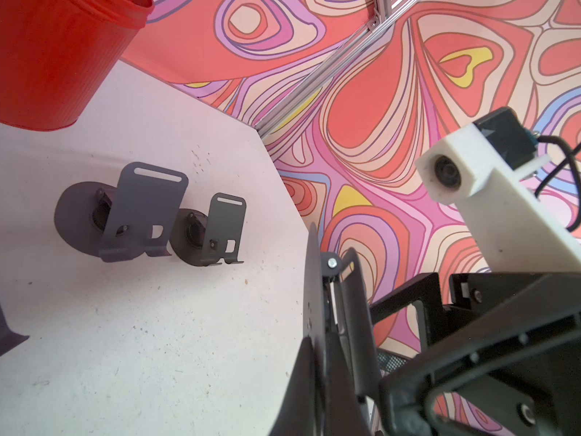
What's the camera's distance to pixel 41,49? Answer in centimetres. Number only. 21
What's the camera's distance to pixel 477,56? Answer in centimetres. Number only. 53
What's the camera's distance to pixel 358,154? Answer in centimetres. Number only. 66
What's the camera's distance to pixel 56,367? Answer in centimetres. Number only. 19
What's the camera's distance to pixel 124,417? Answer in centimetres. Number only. 20
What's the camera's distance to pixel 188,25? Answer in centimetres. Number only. 45
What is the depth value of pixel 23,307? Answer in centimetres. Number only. 19
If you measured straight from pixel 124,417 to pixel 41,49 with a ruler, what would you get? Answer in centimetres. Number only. 28
